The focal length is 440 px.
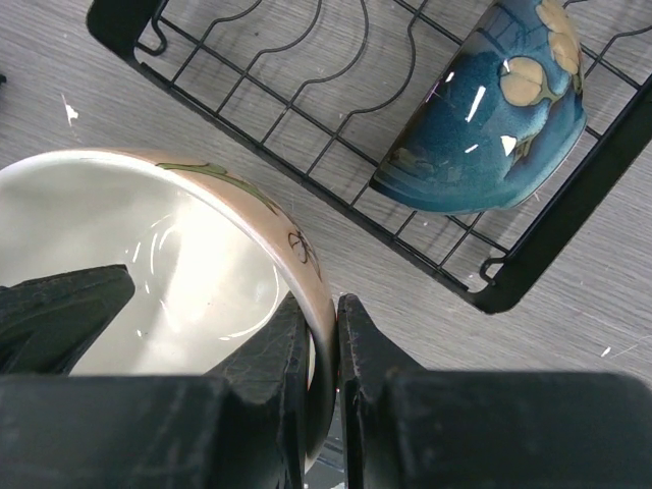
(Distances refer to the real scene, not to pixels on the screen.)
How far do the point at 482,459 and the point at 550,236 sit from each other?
0.251m

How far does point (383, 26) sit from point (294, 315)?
0.804ft

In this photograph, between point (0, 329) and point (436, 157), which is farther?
point (436, 157)

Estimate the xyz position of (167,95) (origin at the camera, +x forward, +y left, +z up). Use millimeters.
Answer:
(314, 112, 106)

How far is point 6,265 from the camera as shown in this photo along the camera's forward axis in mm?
134

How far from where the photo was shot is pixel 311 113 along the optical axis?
30.6 centimetres

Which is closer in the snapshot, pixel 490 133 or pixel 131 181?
pixel 131 181

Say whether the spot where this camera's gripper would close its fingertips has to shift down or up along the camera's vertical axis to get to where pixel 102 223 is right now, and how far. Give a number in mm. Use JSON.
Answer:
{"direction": "up", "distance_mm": 27}

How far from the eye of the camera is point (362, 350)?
93 mm

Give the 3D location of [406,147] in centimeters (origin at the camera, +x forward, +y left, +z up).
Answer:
(18.6, -3.4, 4.1)

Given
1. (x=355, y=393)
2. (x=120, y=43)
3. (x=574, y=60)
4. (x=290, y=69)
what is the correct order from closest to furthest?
(x=355, y=393), (x=574, y=60), (x=120, y=43), (x=290, y=69)

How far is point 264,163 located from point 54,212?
0.622 feet

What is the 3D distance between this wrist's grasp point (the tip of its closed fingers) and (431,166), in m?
0.080

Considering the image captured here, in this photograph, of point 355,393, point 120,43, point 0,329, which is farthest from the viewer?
point 120,43

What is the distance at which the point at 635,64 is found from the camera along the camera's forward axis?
0.279 meters

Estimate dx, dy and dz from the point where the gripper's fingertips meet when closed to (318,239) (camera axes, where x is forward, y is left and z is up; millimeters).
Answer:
(168, 5, 23)

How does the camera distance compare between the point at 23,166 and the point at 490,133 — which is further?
the point at 490,133

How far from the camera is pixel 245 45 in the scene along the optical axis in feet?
0.997

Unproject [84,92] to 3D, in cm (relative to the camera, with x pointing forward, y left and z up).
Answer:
(32.0, 17.4, 11.0)

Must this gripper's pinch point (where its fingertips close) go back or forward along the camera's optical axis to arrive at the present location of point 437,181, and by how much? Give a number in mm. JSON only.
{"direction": "forward", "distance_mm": 45}

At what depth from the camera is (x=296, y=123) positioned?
0.308 m

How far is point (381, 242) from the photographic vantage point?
312mm

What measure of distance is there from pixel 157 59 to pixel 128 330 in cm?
22.0

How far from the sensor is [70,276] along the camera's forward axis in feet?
0.396

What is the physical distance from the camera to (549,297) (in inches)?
12.03

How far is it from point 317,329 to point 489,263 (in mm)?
228
